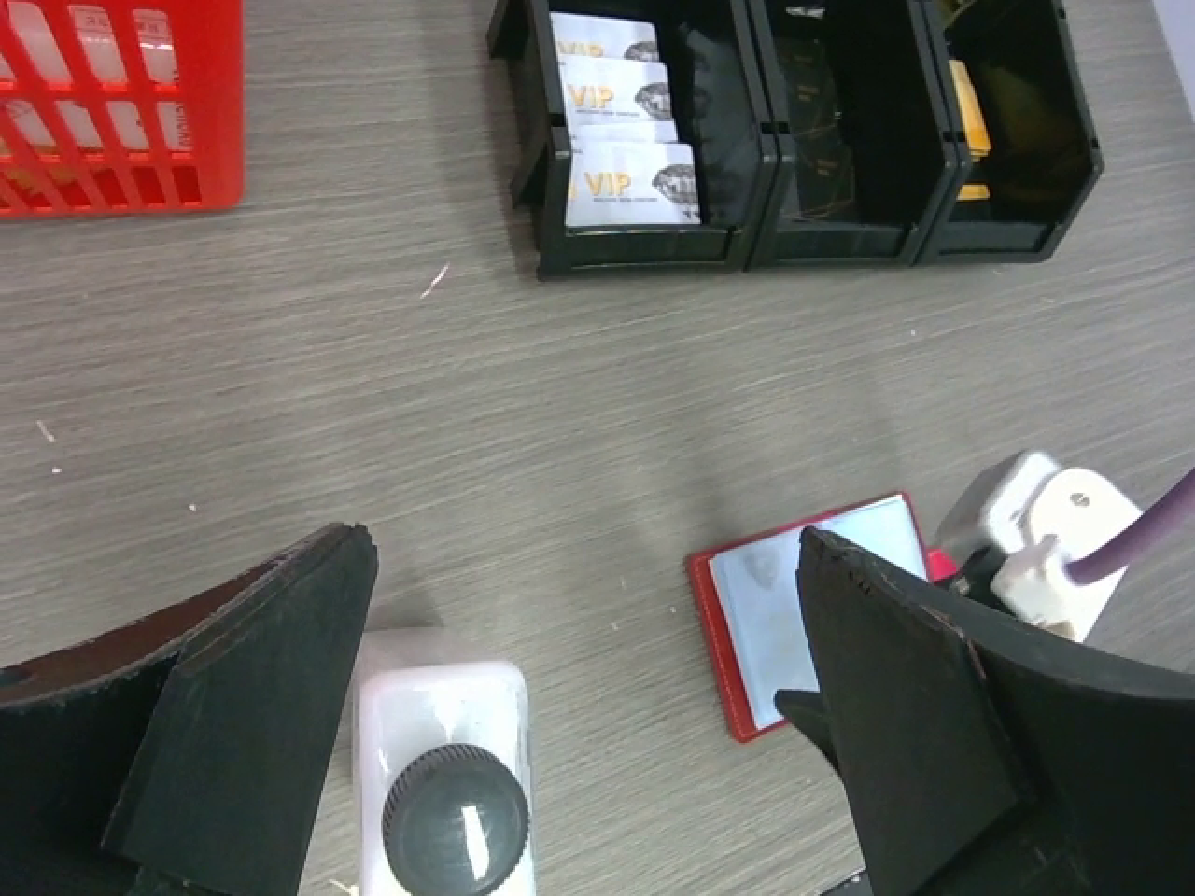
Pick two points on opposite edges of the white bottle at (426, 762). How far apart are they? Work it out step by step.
Real size ≈ 4.5 cm
Edges: (355, 765), (529, 760)
Apparent size = √((529 - 355)² + (765 - 760)²) = 174 px
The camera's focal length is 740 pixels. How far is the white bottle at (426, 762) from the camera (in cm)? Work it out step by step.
Distance from the camera = focal length · real size / apparent size = 740 · 4.5 / 174 = 19.1 cm
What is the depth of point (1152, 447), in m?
0.541
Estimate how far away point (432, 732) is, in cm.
19.1
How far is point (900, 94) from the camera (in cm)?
43.2
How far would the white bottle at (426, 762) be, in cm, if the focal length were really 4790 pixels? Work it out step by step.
Distance from the camera = focal length · real size / apparent size = 4790 · 4.5 / 174 = 123.9 cm
